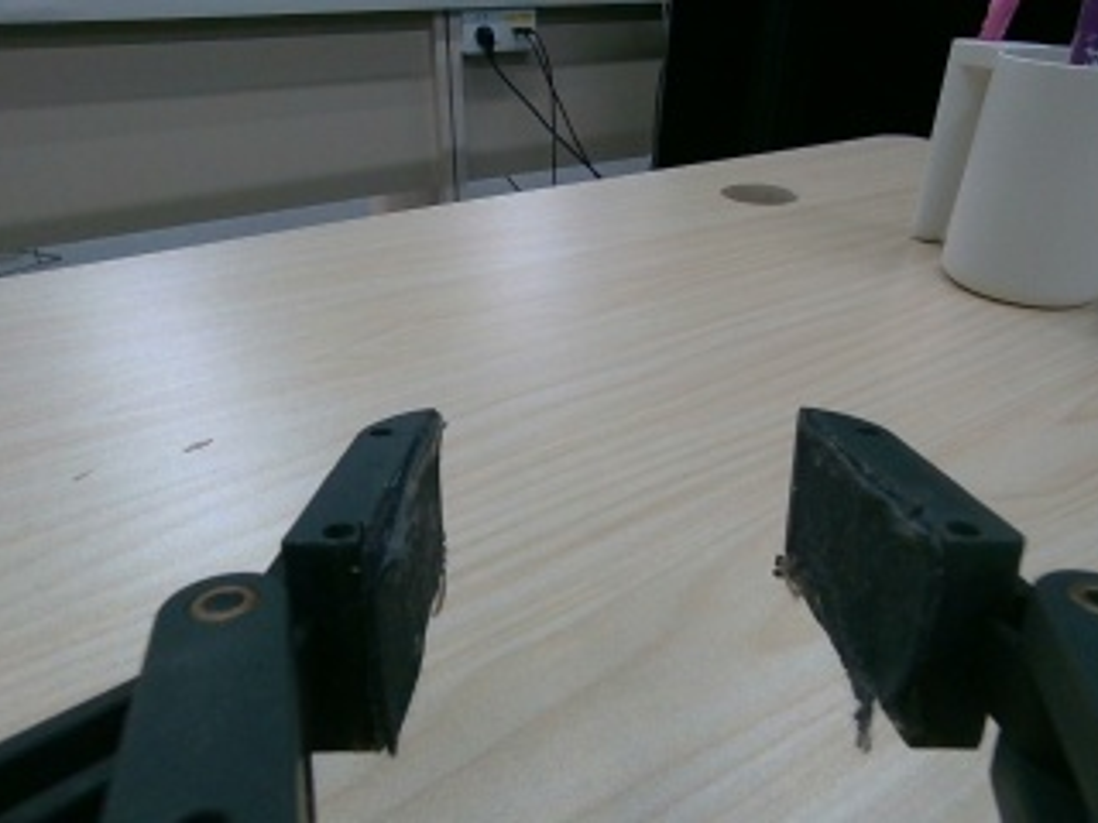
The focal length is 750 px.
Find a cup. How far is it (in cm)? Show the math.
Location: (1058, 132)
Endpoints: (1031, 303), (1080, 67)
Size in pixels = √((1080 − 1031)² + (303 − 67)²) = 241 px
Physical size ≈ 9.4 cm
Depth = focal length × physical size / size in pixels = 750 × 9.4 / 241 = 29.3 cm
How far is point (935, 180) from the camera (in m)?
0.38
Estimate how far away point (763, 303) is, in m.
0.33
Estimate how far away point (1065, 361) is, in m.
0.29
